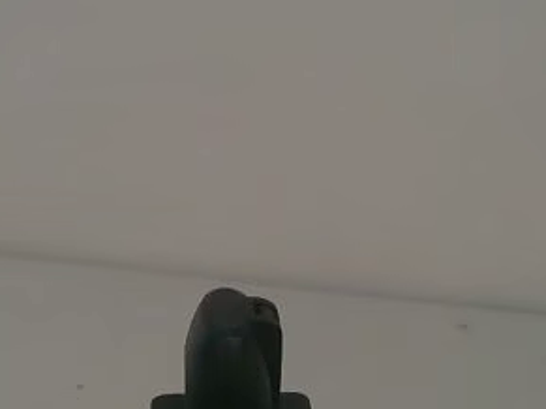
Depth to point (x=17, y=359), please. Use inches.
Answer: About 19.5 in from the camera.
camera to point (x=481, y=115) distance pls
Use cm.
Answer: Estimated at 57.1 cm.
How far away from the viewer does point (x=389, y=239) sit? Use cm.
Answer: Its depth is about 61.8 cm.
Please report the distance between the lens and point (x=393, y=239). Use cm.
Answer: Maybe 61.8 cm.
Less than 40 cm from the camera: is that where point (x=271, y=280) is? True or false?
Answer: false
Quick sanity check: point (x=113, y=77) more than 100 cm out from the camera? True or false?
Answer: false
